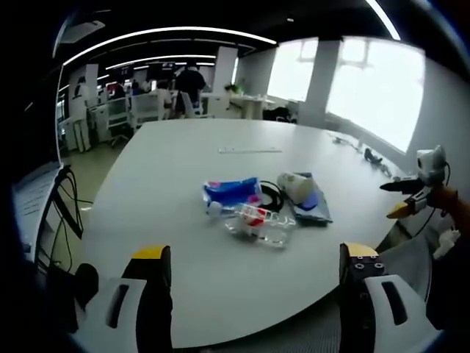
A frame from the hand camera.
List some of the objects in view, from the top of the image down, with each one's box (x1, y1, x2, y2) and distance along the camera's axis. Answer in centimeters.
- green potted plant: [224, 83, 242, 94]; 314.1 cm
- office chair: [181, 92, 214, 118]; 186.9 cm
- office chair: [131, 93, 164, 130]; 188.3 cm
- white ruler: [218, 147, 283, 154]; 62.7 cm
- white paper cup: [277, 173, 314, 204]; 37.0 cm
- blue plastic packet: [203, 177, 261, 207]; 37.5 cm
- black coiled cable: [260, 180, 284, 213]; 44.0 cm
- clear plastic bottle: [207, 202, 296, 247]; 28.6 cm

